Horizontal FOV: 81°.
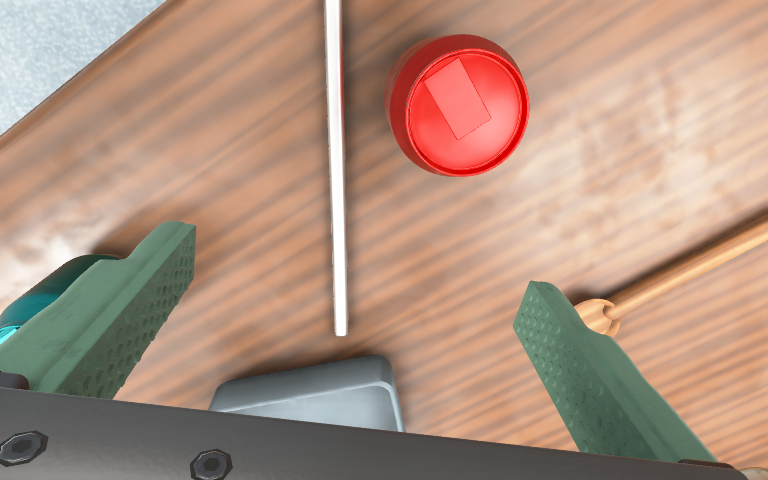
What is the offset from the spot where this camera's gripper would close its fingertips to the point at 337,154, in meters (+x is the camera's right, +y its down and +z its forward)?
(-0.016, -0.055, 0.066)

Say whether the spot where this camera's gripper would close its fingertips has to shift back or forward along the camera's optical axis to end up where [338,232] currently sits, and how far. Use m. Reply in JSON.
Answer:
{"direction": "forward", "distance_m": 0.082}

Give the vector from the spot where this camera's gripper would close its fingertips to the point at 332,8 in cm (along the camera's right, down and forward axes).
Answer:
(-1.6, -11.2, 4.1)

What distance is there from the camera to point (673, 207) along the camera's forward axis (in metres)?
0.248

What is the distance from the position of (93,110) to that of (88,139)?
1.5 cm

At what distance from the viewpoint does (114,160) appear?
22.1cm

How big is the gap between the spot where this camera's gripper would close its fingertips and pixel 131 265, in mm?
70

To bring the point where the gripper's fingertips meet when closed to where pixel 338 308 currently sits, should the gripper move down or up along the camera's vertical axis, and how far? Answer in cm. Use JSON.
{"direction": "down", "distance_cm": 2.5}

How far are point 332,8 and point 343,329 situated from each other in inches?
6.46

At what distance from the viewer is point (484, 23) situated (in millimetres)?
206

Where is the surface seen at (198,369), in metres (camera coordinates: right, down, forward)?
(-0.113, 0.079, 0.274)

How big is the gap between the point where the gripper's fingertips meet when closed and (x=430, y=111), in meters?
0.062

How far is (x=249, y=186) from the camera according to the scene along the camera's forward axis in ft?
0.755

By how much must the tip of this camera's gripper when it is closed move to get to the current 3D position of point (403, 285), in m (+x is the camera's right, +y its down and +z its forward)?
(0.017, 0.013, 0.106)

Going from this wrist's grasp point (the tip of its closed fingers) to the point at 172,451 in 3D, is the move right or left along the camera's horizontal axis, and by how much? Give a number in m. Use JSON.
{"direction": "left", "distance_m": 0.019}

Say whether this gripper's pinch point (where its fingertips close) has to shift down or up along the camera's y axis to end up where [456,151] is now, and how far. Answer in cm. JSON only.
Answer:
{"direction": "up", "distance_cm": 4.5}

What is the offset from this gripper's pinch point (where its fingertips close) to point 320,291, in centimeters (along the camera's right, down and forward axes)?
(-3.0, 1.6, 10.5)

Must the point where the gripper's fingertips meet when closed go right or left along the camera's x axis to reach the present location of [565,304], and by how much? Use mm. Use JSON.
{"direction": "right", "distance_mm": 63}

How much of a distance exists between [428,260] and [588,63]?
0.126 meters

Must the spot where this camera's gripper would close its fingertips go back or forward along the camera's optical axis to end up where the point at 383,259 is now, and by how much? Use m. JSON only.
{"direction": "forward", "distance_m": 0.099}
